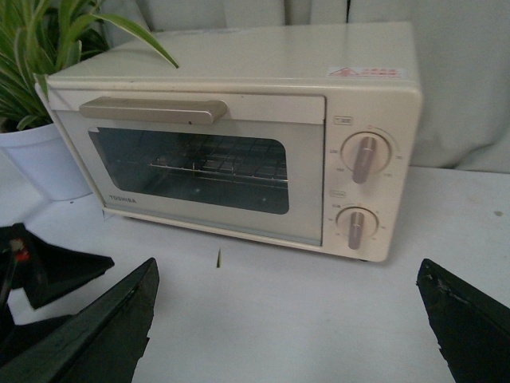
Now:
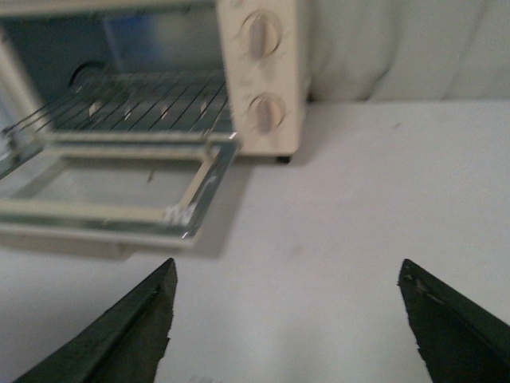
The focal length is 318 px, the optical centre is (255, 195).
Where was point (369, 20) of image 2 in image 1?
[479, 91]
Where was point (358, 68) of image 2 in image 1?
[455, 138]
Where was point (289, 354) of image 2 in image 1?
out of view
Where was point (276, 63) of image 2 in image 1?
[379, 182]
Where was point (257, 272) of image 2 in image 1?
out of view
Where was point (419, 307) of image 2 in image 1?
on the gripper
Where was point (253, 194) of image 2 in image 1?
[330, 302]
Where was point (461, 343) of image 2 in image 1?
on the gripper
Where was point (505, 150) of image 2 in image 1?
out of view
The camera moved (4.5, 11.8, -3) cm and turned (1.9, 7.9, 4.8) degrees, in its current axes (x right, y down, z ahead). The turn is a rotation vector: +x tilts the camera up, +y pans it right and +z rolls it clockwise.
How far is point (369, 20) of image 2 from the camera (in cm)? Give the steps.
Same point in image 1: (479, 91)
Lens distortion: small
Corrected for the turn = (479, 91) rotated by (-1.9, -7.9, -4.8) degrees = (409, 95)
Disparity in y = 95 − 20 = 75 px
Pixels from centre = 95 − 195 = -100 px
Depth = (focal length × move down − pixels from centre × move ahead) / disparity = (318 × 11.8 − (-100) × (-3)) / 75 = (3752.4 − 300) / 75 = 3452.4 / 75 = 46.0 cm
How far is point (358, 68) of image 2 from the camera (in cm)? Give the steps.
Same point in image 1: (455, 138)
Lens distortion: small
Corrected for the turn = (455, 138) rotated by (-1.9, -7.9, -4.8) degrees = (393, 139)
Disparity in y = 139 − 68 = 71 px
Pixels from centre = 139 − 195 = -56 px
Depth = (focal length × move down − pixels from centre × move ahead) / disparity = (318 × 11.8 − (-56) × (-3)) / 71 = (3752.4 − 168) / 71 = 3584.4 / 71 = 50.5 cm
